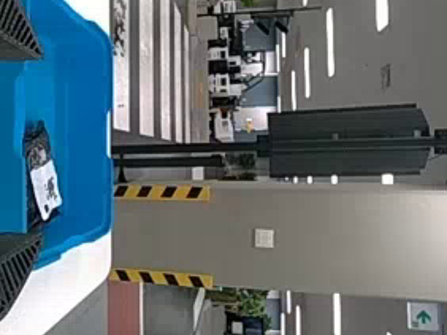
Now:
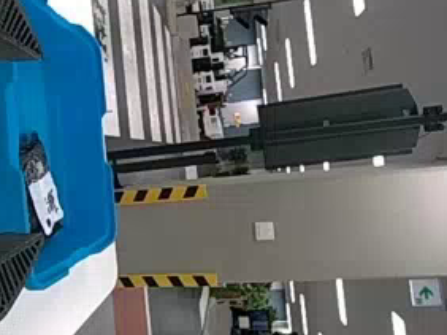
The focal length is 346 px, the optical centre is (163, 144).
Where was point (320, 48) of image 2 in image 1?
[339, 60]
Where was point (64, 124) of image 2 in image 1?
[70, 116]
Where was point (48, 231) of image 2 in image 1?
[45, 216]
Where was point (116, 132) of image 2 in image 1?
[126, 127]
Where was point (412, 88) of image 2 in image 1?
[429, 108]
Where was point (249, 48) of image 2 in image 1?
[267, 54]
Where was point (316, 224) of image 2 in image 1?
[316, 237]
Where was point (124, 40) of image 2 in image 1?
[142, 36]
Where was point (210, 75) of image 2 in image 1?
[225, 78]
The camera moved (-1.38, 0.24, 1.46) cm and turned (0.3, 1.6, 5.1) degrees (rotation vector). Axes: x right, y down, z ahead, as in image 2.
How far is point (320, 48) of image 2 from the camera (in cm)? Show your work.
Match in image 1: (339, 60)
Lens distortion: small
With the camera's turn undone = (339, 60) rotated by (-0.3, -1.6, -5.1) degrees = (319, 48)
Parallax in x = 319 − 320 = -1 px, too small to triangulate
Depth ≈ 589.7 cm
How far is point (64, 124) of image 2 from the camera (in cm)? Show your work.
Match in image 1: (70, 116)
Lens distortion: small
With the camera's turn undone = (70, 116) rotated by (-0.3, -1.6, -5.1) degrees = (58, 126)
Parallax in x = 58 − 64 = -6 px, too small to triangulate
Depth ≈ 54.3 cm
